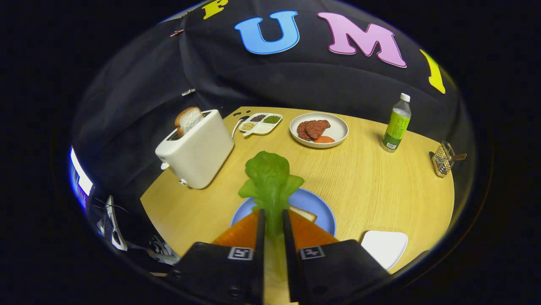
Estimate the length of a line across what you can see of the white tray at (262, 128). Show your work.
Actual size ≈ 17.5 cm
Edge pixels: (239, 126), (281, 121)
Apparent size = sqrt((281 - 239)^2 + (126 - 121)^2) = 42 px
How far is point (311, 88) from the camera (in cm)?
55.2
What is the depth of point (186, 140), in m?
0.272
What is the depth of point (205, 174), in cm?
34.5
